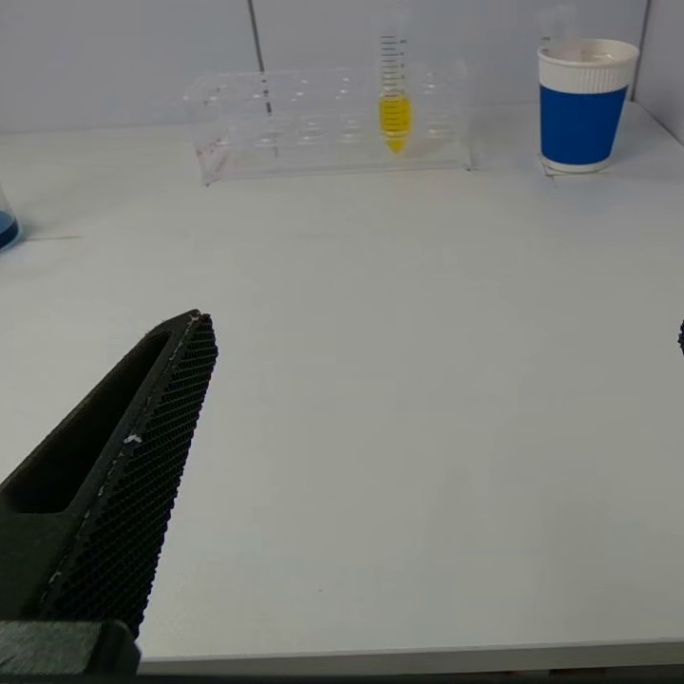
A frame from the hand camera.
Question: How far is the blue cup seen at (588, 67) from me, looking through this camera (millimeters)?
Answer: 455 millimeters

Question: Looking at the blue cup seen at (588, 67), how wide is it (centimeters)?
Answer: 6.2 centimeters

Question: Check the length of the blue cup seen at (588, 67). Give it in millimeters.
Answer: 107 millimeters

